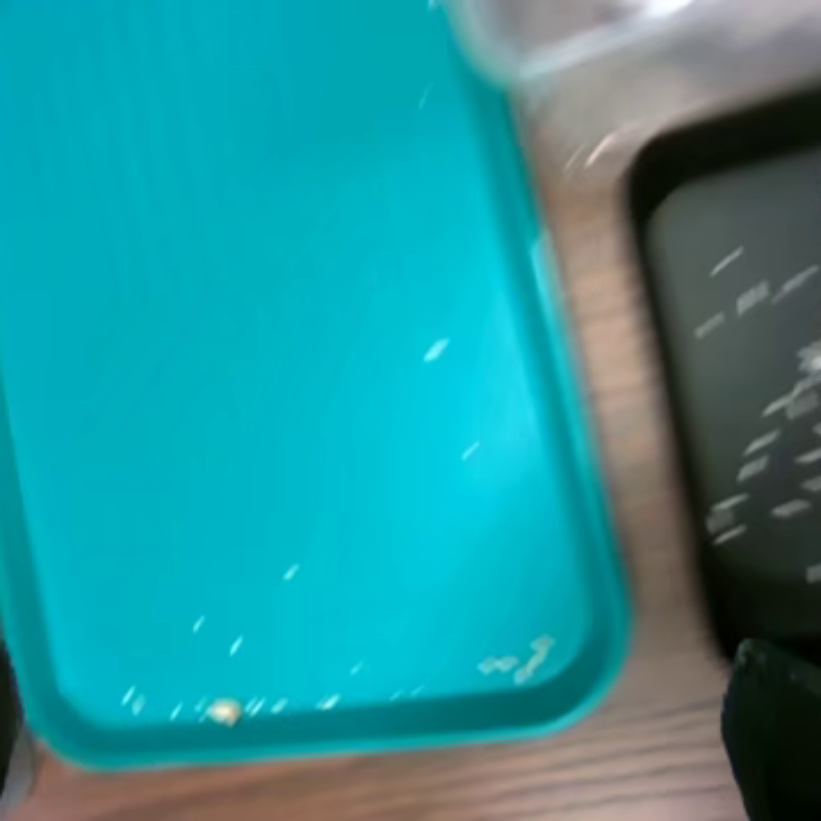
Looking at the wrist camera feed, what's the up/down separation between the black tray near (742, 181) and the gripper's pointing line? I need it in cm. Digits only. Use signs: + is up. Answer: +3.5
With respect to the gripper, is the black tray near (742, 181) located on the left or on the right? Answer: right
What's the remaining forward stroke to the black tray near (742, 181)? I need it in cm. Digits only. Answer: 20.5
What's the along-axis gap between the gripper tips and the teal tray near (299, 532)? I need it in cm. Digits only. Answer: 20.5
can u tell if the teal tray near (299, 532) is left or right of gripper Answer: left
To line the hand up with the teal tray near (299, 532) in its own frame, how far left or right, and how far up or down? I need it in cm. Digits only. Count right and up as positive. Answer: [-3.2, -11.7]
